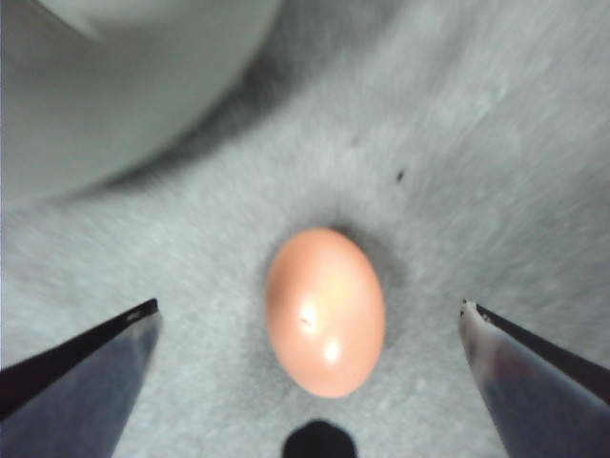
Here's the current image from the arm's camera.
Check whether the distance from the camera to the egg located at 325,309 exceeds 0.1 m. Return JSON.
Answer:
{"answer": true}
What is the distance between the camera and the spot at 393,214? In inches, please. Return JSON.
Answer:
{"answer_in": 7.2}
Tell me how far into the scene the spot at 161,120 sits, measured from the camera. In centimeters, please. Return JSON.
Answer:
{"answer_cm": 14.5}
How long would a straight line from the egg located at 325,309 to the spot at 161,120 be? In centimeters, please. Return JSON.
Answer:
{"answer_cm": 8.5}
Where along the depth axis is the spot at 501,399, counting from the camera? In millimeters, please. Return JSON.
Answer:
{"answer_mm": 110}
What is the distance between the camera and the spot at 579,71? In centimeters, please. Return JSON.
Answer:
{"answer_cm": 18.8}
